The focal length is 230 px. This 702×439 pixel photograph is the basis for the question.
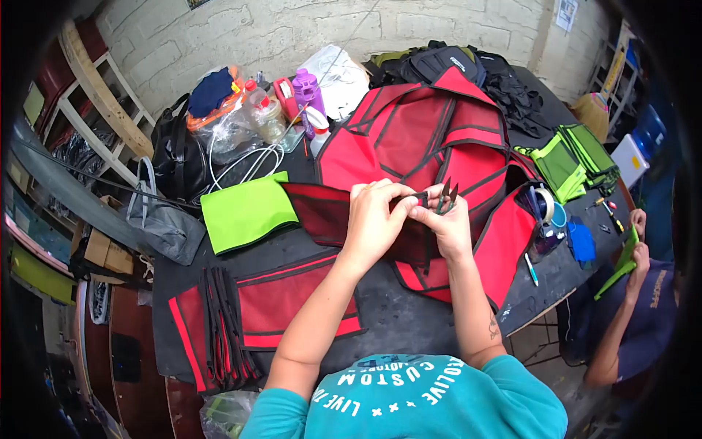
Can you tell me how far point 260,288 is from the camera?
485mm

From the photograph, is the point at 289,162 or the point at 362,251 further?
the point at 289,162

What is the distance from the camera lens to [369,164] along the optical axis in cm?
51.6

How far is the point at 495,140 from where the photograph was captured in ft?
1.314

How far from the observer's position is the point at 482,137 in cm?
41.1

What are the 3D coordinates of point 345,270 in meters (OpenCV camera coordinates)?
(-0.002, 0.062, 0.265)

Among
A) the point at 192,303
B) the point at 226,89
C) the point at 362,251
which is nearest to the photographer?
the point at 362,251

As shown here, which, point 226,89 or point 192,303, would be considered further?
point 226,89

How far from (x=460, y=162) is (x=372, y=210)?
347mm

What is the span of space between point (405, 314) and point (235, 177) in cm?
64.0

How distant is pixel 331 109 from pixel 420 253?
54.4 cm

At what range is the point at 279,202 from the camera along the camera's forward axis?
553mm

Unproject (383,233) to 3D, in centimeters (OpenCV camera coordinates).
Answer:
(4.3, 1.8, 25.9)

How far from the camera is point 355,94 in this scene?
677 mm

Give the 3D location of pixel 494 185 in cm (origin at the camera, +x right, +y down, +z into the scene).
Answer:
(30.0, -6.6, 38.3)

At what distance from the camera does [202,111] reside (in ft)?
1.632

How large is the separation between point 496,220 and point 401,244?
0.212m

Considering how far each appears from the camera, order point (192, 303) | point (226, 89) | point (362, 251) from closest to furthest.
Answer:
point (362, 251) → point (192, 303) → point (226, 89)

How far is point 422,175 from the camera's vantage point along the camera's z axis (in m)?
0.459

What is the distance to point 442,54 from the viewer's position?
0.525 metres

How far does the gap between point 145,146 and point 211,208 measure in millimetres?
581

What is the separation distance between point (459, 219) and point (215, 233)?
1.782 ft
